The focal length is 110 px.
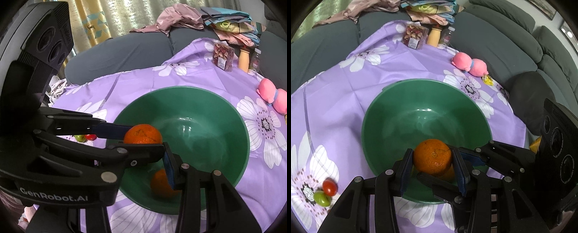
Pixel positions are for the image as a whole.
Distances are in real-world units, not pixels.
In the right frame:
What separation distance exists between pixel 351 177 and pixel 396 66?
32.4 cm

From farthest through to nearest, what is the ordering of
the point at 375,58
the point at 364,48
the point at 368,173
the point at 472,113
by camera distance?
1. the point at 364,48
2. the point at 375,58
3. the point at 472,113
4. the point at 368,173

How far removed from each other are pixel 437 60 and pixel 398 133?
0.384 metres

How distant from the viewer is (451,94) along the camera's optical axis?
21.9 cm

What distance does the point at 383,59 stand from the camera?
1.006 feet

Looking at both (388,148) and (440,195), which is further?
(388,148)

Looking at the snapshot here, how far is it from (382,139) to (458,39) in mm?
654

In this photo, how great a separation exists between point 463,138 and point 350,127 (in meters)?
0.232

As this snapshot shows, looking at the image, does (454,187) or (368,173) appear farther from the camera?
(368,173)

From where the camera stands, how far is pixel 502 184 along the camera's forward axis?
0.063 metres

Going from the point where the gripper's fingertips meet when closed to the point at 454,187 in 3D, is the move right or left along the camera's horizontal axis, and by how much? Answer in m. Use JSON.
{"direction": "right", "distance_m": 0.018}

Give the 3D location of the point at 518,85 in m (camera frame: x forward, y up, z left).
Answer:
(0.425, 0.196, -0.438)

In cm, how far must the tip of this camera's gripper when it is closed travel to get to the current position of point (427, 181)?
4.3

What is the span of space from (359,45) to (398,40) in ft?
0.616

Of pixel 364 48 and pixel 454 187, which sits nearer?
pixel 454 187

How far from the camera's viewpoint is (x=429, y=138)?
22.6 centimetres

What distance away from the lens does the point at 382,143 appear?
17.8 centimetres

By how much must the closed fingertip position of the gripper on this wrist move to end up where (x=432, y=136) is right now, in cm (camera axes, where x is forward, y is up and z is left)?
(10.0, 0.6, 0.3)

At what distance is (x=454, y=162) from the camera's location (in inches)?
3.93

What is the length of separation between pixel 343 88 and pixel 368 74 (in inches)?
3.39

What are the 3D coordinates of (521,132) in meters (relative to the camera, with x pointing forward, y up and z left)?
(0.402, -0.046, -0.411)

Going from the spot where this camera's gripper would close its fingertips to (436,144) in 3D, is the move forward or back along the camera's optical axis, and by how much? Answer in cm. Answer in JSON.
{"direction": "back", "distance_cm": 2.0}

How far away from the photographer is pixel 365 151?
0.109 m

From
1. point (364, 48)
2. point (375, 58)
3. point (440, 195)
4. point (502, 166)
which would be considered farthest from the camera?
point (364, 48)

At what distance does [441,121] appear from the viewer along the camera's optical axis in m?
0.251

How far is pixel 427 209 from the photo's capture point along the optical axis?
124 mm

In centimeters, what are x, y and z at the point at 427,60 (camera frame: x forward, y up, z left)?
(40.7, 26.0, 2.5)
